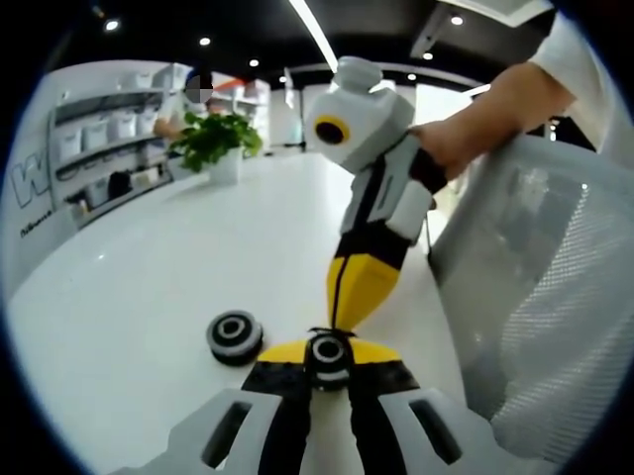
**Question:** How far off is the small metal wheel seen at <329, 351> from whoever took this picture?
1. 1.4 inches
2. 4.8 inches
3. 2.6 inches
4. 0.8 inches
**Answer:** 2.

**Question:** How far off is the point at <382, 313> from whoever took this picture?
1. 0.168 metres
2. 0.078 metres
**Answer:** 1.

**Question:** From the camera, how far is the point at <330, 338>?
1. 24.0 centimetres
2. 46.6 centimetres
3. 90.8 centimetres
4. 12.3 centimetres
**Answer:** 4.

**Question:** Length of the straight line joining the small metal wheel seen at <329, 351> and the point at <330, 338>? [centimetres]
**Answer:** 0.9 centimetres

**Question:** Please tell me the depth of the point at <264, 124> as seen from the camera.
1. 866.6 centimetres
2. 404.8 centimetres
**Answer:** 2.

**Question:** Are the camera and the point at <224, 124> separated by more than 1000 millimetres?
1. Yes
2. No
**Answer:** 2.

